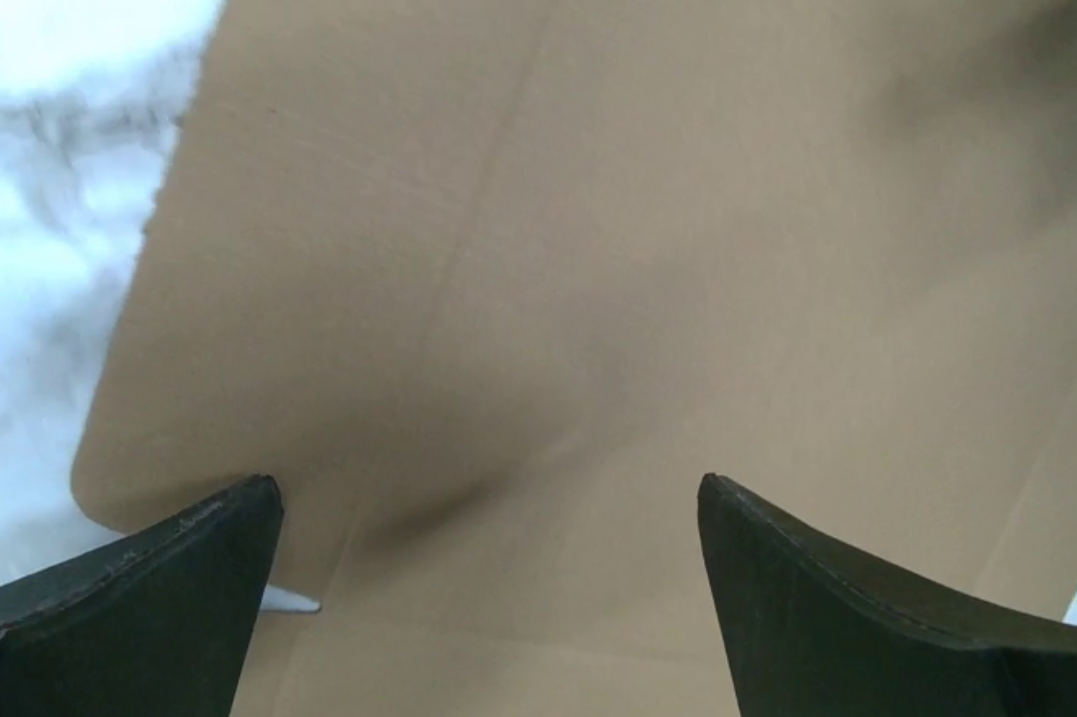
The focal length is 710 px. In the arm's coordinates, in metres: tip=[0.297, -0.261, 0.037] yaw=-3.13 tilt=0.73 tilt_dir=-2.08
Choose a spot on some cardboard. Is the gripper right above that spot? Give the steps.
Cardboard: at (592, 249)
Spot straight below the gripper: (449, 458)
Gap right in the image ≈ 0.037 m
Gap up in the image ≈ 0.048 m
Image right, in the arm's axes = (cos(yaw), sin(yaw)) = (cos(-3.13), sin(-3.13)) = (-1.000, -0.012)
Image up, in the arm's axes = (-sin(yaw), cos(yaw)) = (0.012, -1.000)
Move = gap right × image right + gap up × image up = 0.037 × (-1.000, -0.012) + 0.048 × (0.012, -1.000) = (-0.036, -0.048) m
Target = tip + move = (0.297, -0.261) + (-0.036, -0.048) = (0.261, -0.309) m
Distance to move = √((-0.036)² + (-0.048)²) = 0.060 m
Lined up (within 0.02 m)? 0.060 ≥ 0.02, so no
